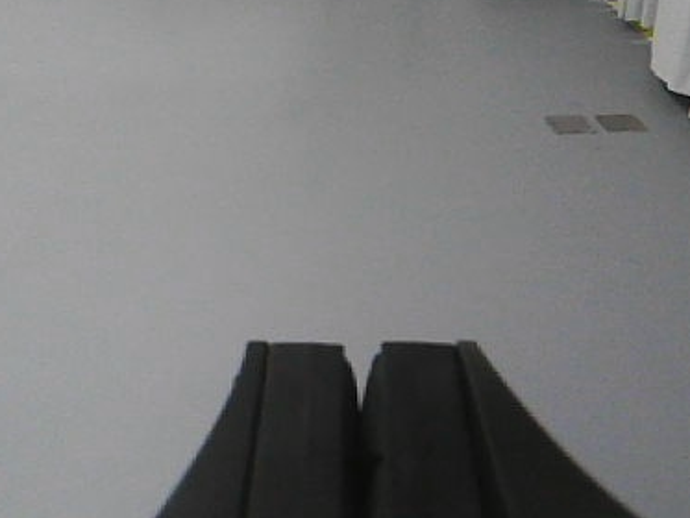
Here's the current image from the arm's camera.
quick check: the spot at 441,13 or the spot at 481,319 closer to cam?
the spot at 481,319
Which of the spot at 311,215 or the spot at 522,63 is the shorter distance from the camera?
the spot at 311,215
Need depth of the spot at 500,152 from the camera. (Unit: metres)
2.26 m
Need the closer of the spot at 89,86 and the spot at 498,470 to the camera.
the spot at 498,470
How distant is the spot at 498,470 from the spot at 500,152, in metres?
2.21 m
